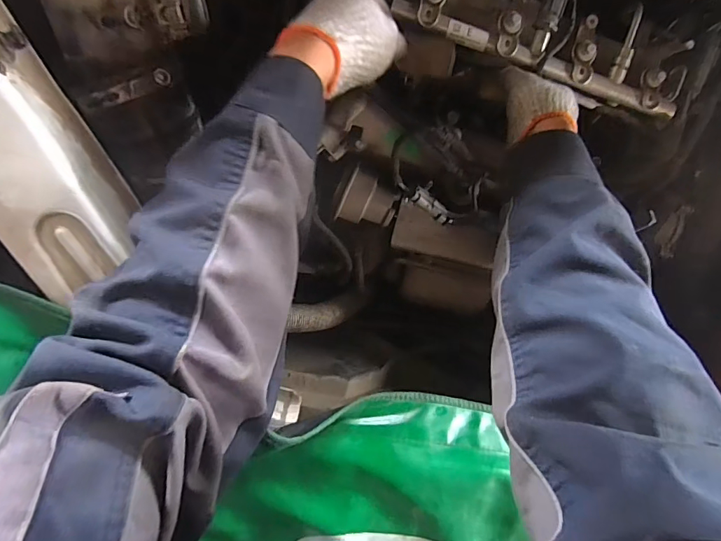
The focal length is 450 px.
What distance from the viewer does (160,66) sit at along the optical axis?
0.367 m

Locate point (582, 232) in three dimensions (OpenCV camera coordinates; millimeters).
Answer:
(152, -27, 286)

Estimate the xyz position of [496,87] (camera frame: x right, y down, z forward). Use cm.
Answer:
(14.6, -19.5, 44.4)

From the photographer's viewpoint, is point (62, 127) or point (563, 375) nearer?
point (563, 375)

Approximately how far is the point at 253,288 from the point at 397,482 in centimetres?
20.2

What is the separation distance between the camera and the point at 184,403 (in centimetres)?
24.9

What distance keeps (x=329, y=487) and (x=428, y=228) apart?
0.282m

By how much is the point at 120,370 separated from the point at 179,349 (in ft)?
0.099

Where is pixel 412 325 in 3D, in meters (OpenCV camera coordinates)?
(0.071, 0.067, 0.573)

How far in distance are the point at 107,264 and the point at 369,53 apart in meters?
0.242

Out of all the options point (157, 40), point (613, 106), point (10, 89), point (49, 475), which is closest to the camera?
point (49, 475)

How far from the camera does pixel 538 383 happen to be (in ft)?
0.869

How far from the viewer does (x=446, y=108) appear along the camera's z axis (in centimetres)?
46.8

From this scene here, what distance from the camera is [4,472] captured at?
19.5 cm

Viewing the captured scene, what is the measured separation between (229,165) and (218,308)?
9.1 centimetres

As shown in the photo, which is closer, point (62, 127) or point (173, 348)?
point (173, 348)

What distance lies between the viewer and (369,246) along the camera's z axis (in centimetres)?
55.1

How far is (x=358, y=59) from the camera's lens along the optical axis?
0.329 m

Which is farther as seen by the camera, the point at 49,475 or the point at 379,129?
the point at 379,129

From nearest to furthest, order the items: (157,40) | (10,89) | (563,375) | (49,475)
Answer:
(49,475), (563,375), (10,89), (157,40)

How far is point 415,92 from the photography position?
0.426 m

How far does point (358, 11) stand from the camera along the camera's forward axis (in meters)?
0.328

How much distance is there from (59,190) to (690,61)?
0.586 m
